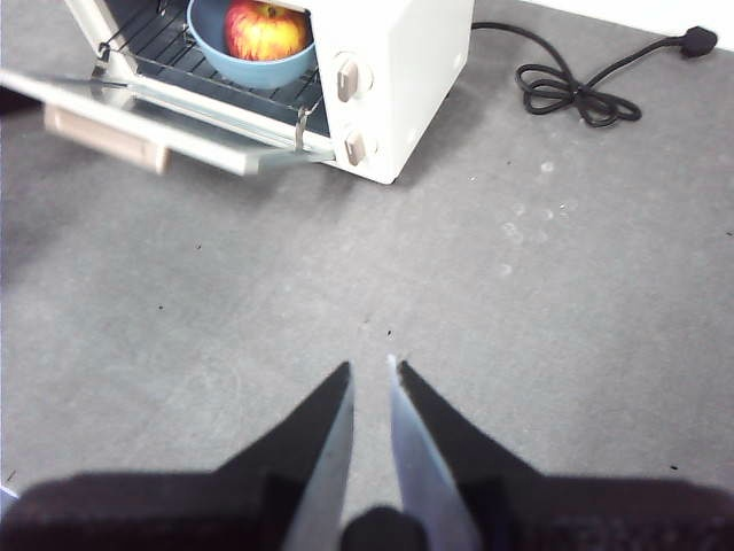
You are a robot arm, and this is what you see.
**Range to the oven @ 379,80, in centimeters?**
41.5cm or so.

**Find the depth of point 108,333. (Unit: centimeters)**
Close to 48.1cm.

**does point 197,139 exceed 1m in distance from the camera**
No.

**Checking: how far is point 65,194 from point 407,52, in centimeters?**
About 40.4cm, straight-line.

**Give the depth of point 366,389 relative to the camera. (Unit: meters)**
I'd estimate 0.445m.

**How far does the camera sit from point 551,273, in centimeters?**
Maybe 49.3cm.

